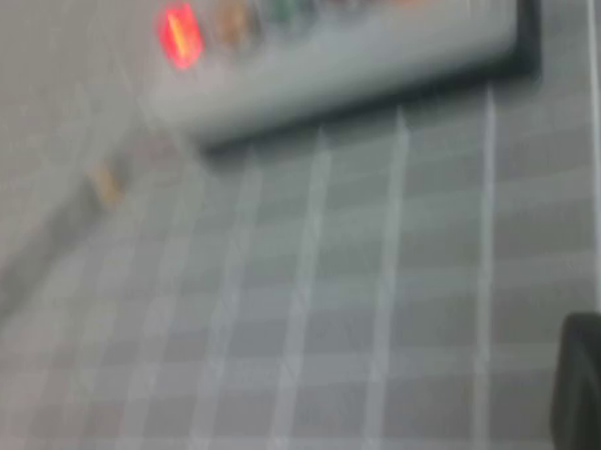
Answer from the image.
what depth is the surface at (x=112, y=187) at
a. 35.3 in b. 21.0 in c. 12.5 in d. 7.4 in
b
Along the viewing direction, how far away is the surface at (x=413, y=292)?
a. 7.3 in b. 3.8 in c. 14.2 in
c
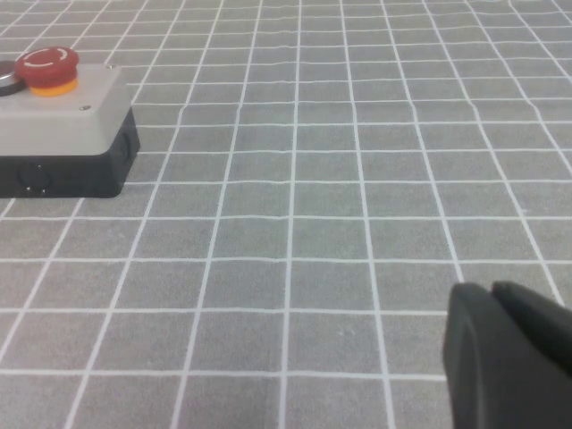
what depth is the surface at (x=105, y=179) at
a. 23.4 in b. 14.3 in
b
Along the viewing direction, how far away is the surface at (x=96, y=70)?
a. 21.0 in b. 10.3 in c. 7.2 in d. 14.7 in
d
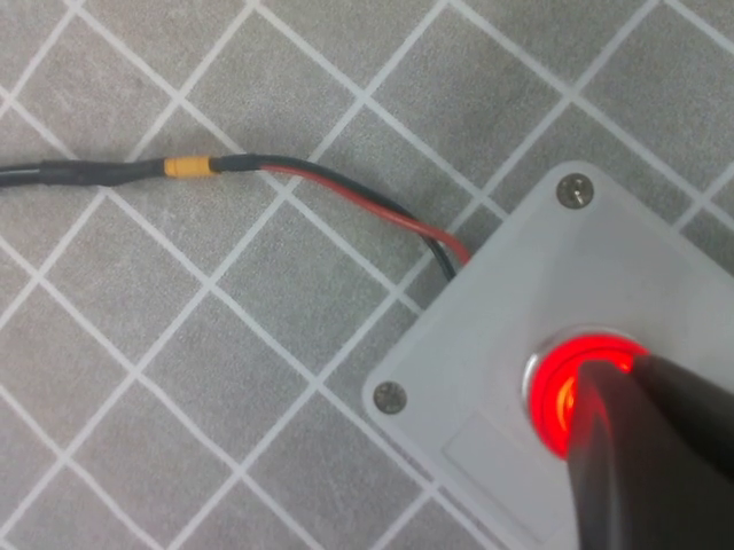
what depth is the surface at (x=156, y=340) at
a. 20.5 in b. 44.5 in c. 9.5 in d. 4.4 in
c
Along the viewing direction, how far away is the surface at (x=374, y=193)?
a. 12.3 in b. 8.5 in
b
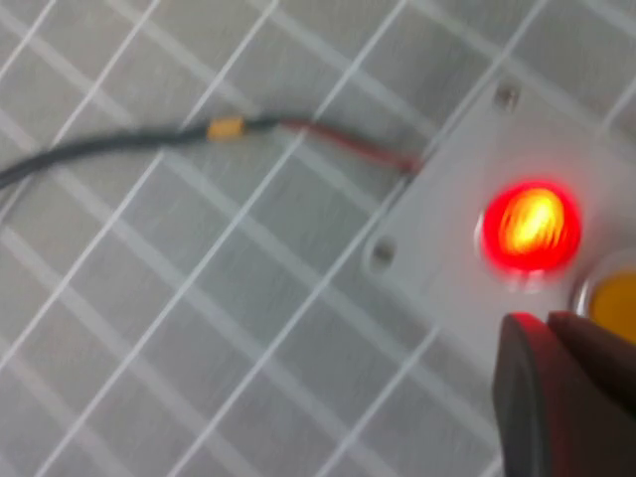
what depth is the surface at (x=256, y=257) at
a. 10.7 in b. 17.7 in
a
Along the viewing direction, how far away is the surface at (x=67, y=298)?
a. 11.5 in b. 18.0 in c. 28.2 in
a
